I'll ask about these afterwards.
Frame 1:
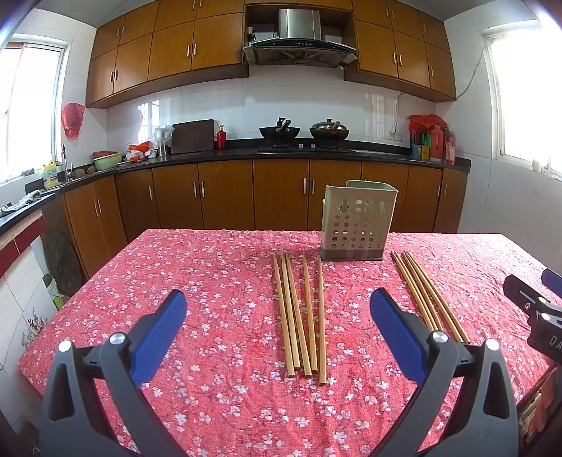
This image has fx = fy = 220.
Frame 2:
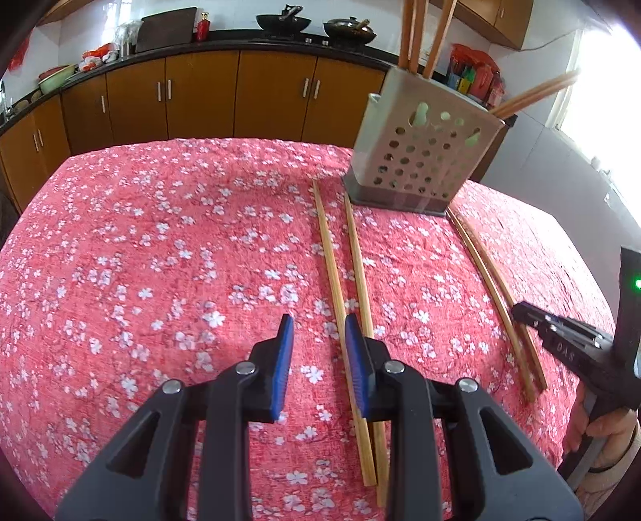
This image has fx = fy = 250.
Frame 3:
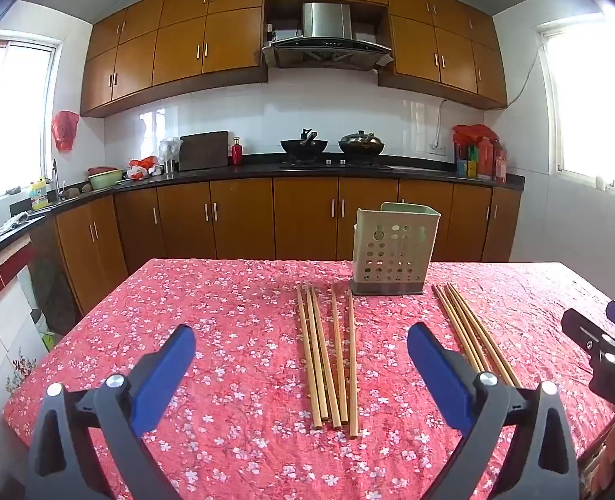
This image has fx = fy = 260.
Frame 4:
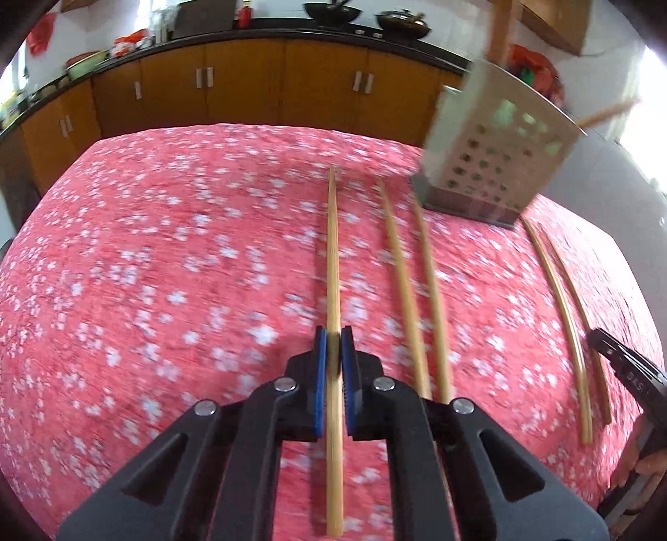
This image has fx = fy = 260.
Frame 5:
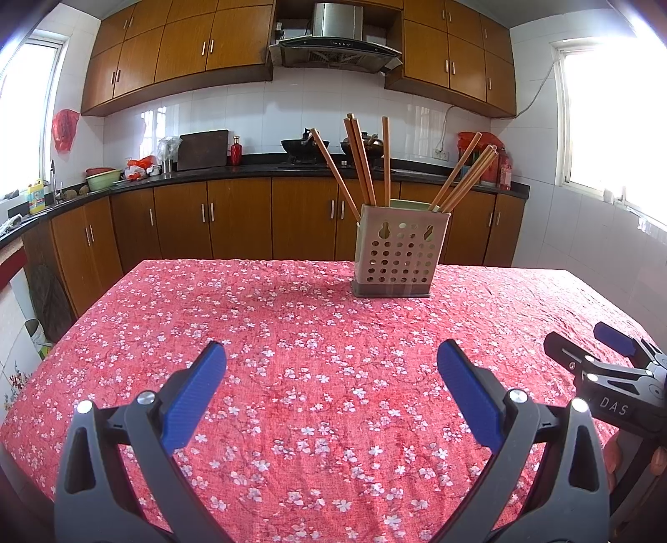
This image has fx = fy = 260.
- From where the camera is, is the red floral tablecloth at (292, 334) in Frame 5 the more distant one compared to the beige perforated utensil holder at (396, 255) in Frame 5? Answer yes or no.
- No.
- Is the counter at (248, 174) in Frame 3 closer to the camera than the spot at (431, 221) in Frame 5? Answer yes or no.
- No.
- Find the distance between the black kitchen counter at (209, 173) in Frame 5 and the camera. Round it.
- Approximately 126 centimetres.
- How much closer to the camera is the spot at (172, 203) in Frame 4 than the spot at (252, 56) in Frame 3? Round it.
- 114 centimetres.
